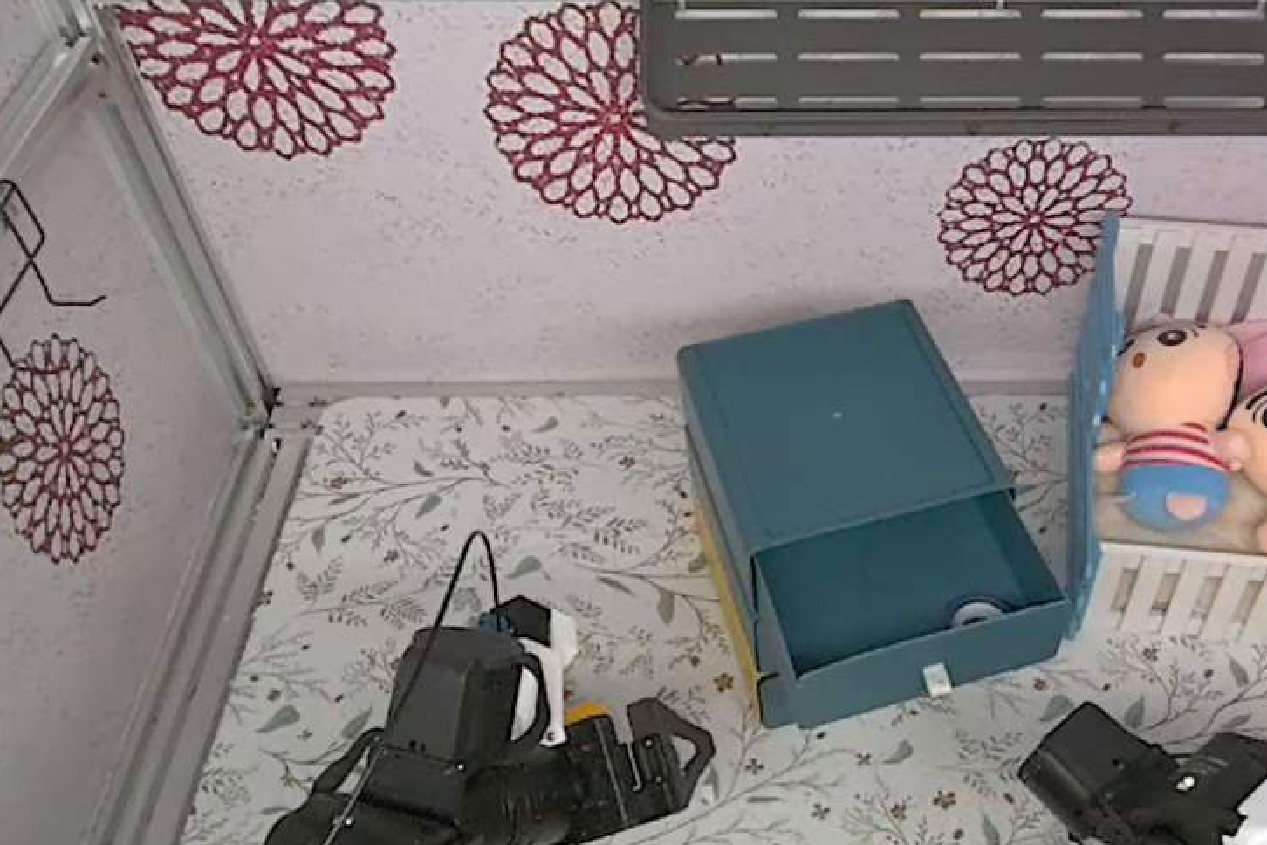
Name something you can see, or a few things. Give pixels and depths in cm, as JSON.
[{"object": "plush doll blue outfit", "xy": [1177, 388], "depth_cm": 104.8}]
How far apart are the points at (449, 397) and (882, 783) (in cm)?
56.7
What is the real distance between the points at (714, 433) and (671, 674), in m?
0.233
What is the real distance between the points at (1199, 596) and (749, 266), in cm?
49.2
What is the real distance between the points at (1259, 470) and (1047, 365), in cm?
29.6
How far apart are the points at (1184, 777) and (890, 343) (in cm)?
42.5
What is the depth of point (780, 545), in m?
0.848
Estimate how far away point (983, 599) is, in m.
0.893
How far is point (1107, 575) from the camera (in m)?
1.011
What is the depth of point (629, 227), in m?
1.155
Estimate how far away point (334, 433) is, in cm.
121.4
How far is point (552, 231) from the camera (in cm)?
115.2
